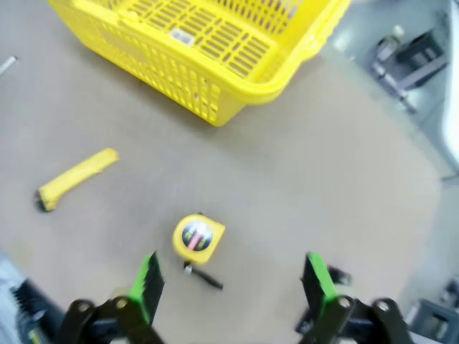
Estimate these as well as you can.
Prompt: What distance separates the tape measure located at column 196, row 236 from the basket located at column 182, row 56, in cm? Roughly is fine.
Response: Around 22 cm

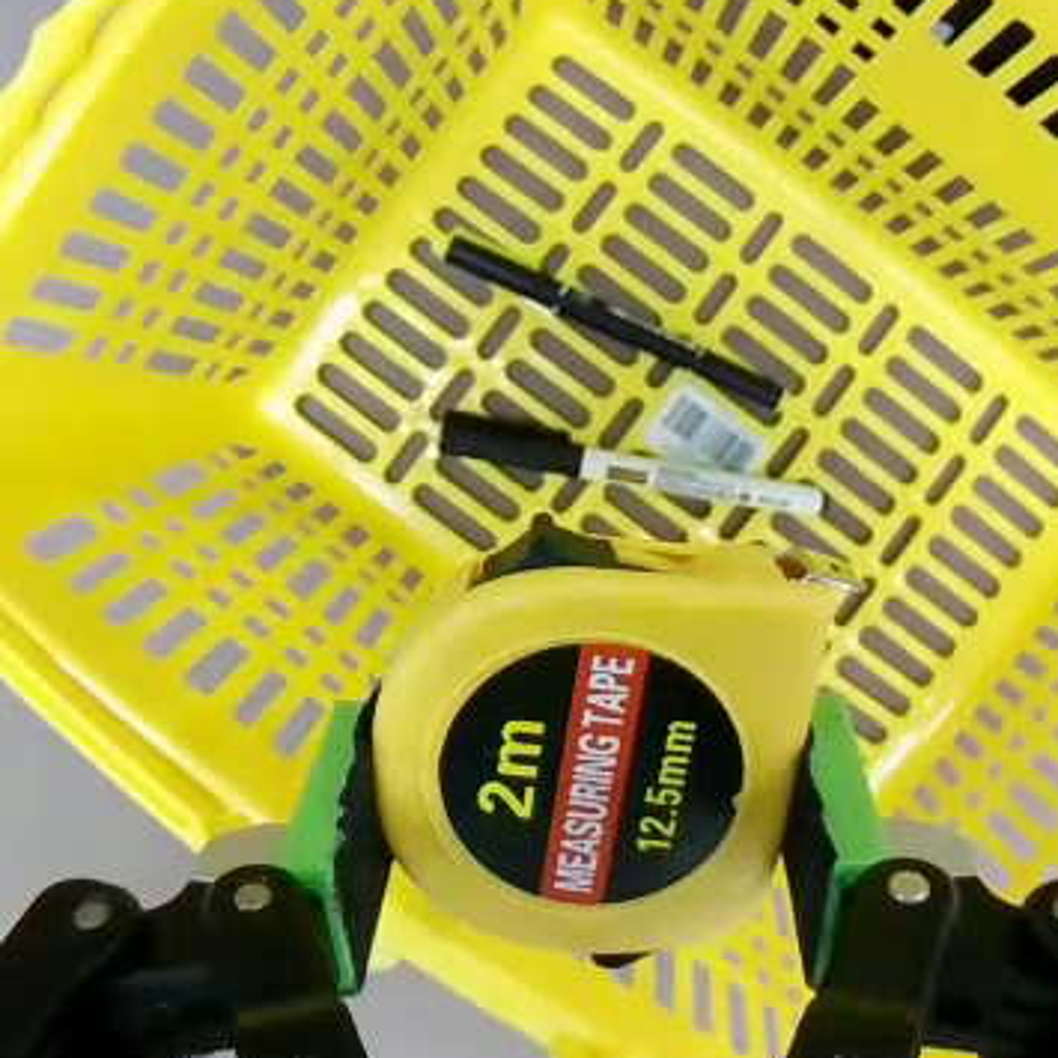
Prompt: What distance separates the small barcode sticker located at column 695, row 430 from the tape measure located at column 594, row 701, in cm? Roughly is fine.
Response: Around 25 cm

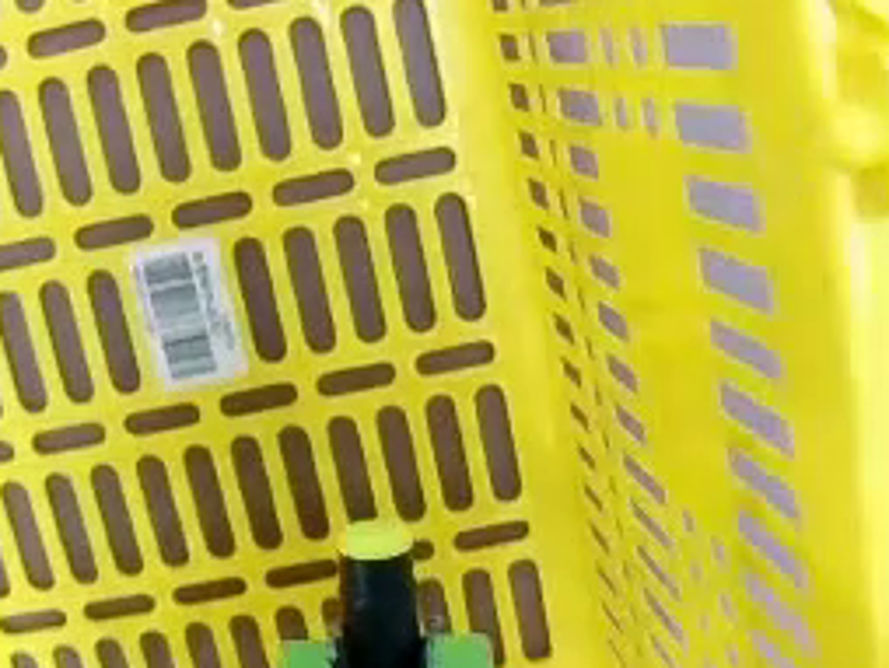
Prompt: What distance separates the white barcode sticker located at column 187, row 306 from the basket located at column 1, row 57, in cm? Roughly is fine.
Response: Around 8 cm

